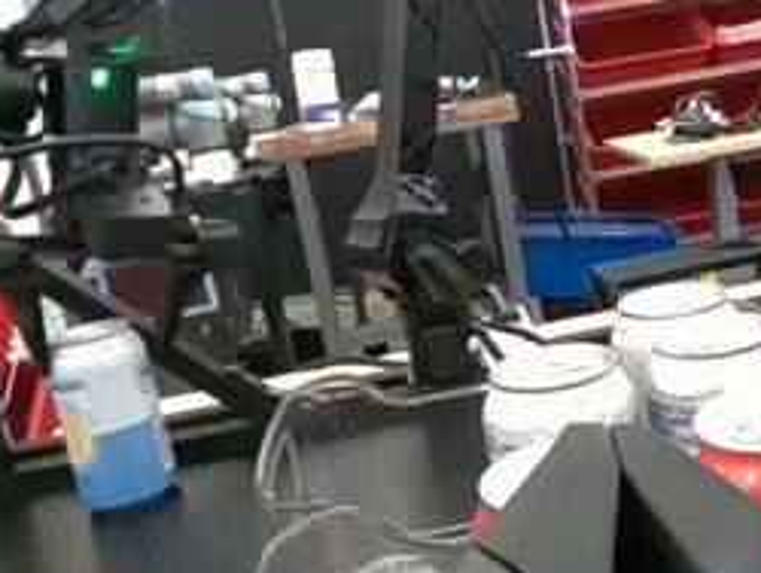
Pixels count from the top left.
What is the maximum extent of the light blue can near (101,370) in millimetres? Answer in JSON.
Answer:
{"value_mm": 130}
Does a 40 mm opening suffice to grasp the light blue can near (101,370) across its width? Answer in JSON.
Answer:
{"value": false}
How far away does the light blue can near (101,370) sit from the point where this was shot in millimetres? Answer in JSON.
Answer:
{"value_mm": 638}
